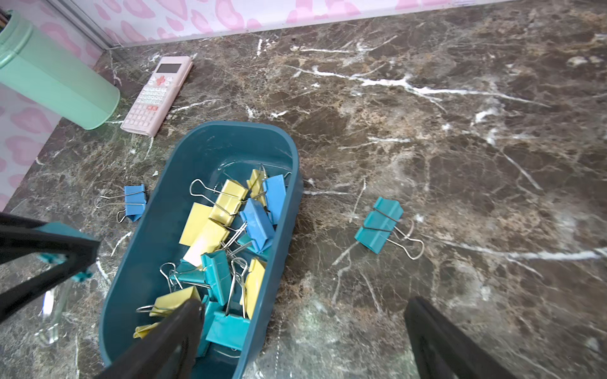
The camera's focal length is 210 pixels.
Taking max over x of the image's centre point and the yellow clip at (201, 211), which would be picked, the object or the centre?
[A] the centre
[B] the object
[A]
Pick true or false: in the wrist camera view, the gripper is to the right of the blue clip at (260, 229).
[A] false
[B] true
[B]
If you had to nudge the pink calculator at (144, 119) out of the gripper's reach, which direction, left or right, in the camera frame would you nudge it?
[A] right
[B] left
[B]
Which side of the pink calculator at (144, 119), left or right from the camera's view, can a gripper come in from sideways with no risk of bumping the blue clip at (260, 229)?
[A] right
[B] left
[B]
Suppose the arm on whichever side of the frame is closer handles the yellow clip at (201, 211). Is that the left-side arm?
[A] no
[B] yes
[B]
